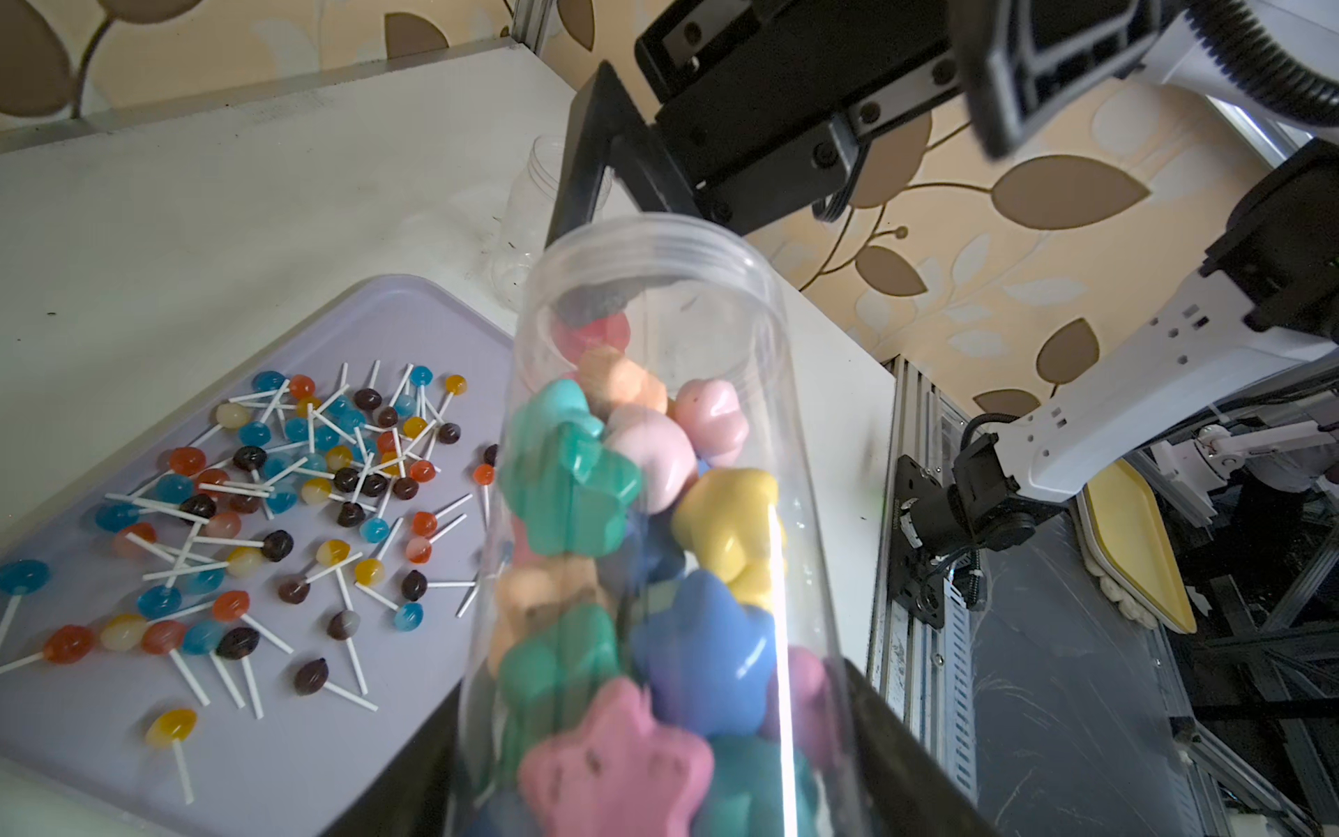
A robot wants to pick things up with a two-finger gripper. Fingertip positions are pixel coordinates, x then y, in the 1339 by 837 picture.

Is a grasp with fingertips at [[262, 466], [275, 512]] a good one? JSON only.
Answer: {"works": true}

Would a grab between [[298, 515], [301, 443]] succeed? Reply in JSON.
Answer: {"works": true}

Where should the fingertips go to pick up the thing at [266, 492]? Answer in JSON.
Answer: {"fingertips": [[266, 458], [273, 515]]}

